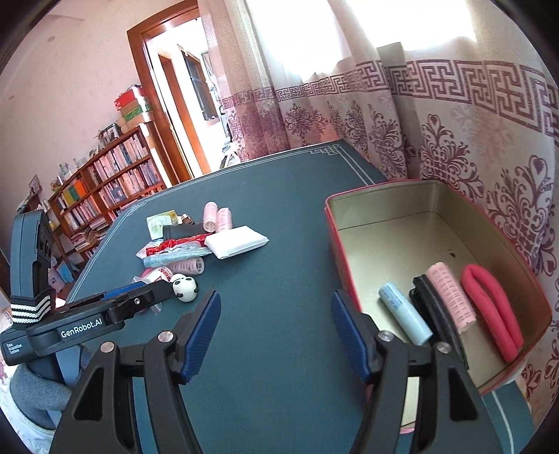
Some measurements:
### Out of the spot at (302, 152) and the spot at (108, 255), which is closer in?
Should be the spot at (108, 255).

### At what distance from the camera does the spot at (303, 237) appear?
Roughly 11.8in.

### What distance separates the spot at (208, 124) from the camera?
The spot at (208, 124) sits about 126.1in away.

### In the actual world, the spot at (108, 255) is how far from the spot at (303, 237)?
Just about 19.6in.

